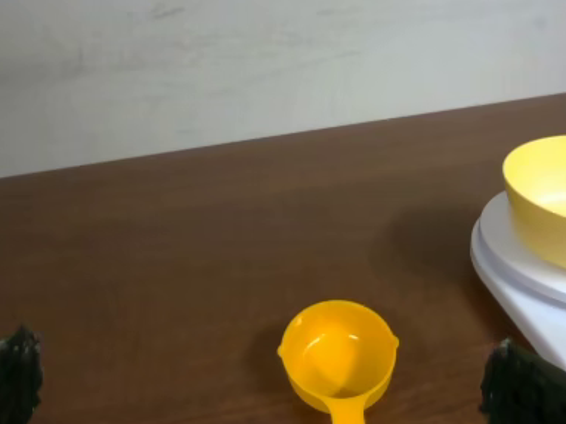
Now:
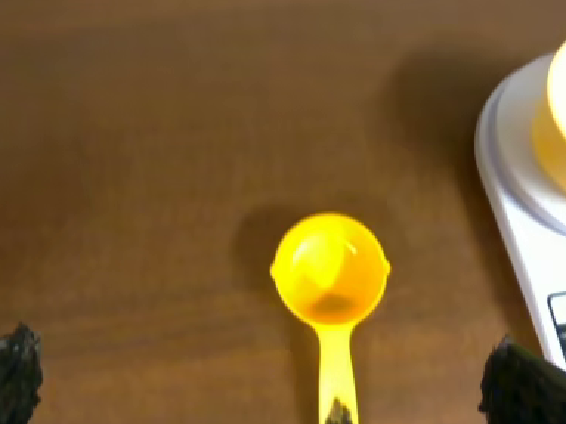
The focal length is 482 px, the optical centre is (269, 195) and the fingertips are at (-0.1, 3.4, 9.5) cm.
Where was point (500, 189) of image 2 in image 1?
[504, 285]
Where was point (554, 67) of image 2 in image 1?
[508, 163]
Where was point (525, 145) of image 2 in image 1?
[512, 240]
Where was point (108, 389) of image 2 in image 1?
out of view
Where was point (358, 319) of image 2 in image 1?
[371, 393]
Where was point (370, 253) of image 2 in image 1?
[377, 331]
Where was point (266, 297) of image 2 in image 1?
[277, 399]
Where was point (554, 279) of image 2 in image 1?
out of view
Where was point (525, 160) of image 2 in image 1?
[516, 251]
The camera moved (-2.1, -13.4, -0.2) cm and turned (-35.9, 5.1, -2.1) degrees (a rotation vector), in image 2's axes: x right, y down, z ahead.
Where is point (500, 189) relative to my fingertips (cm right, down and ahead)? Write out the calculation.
Match in image 1: (504, 285)
Lens distortion: small
With the camera's turn undone = (504, 285) rotated by (35.9, -5.1, 2.1) degrees = (470, -22)
Shift in y = -22 - 189 = -211 px
Pixels from centre = -22 - 195 = -217 px
Depth = (focal length * move down - pixels from centre * move ahead) / shift = (482 * (-13.4) - (-217) * (-0.2)) / (-211) = (-6458.8 - 43.4) / (-211) = -6502.2 / (-211) = 30.8 cm
Right of the camera = (x - centre x) * depth / focal length = (500 - 269) * 30.8 / 482 = 14.8 cm
Down from the camera = (y - centre y) * depth / focal length = (189 - 195) * 30.8 / 482 = -0.4 cm
From the fingertips = (right, down, depth) - fingertips = (14.8, -0.4, 30.8) - (-0.1, 3.4, 9.5) = (14.9, -3.8, 21.3) cm
Between the fingers? no
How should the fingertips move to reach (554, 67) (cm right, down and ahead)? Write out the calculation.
Match in image 1: (508, 163)
Lens distortion: small
With the camera's turn undone = (508, 163) rotated by (35.9, -5.1, 2.1) degrees = (521, -182)
Shift in y = -182 - 67 = -249 px
Pixels from centre = -182 - 195 = -377 px
Depth = (focal length * move down - pixels from centre * move ahead) / shift = (482 * (-13.4) - (-377) * (-0.2)) / (-249) = (-6458.8 - 75.4) / (-249) = -6534.2 / (-249) = 26.2 cm
Right of the camera: about 15.7 cm
Down from the camera: about -7.1 cm
From the fingertips = (right, down, depth) - fingertips = (15.7, -7.1, 26.2) - (-0.1, 3.4, 9.5) = (15.8, -10.5, 16.7) cm
Between the fingers? no
